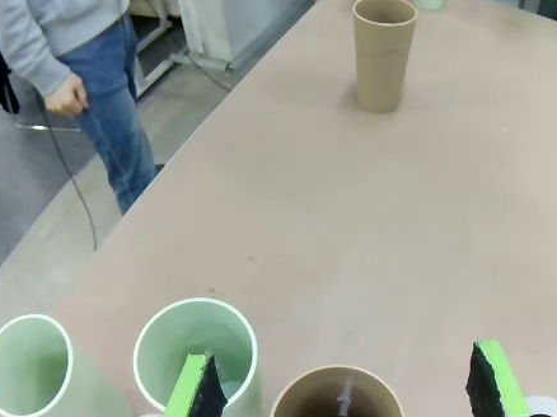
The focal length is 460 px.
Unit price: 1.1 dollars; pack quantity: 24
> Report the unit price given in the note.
The unit price is 1.1 dollars.
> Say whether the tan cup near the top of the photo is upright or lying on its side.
The tan cup is upright.
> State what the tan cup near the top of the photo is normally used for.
It is normally used for holding drinks.
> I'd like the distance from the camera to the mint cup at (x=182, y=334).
roughly 13.6 in
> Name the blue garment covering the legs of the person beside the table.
Blue jeans
